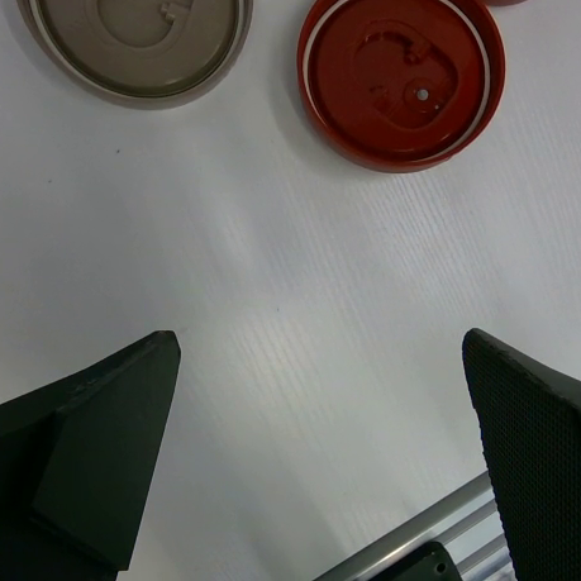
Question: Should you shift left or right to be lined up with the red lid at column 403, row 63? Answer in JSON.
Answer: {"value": "right"}

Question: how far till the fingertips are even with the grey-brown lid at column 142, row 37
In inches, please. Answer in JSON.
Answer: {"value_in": 7.3}

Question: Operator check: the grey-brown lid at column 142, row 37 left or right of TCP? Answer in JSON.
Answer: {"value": "left"}

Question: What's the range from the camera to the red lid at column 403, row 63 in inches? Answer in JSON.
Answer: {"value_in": 11.2}

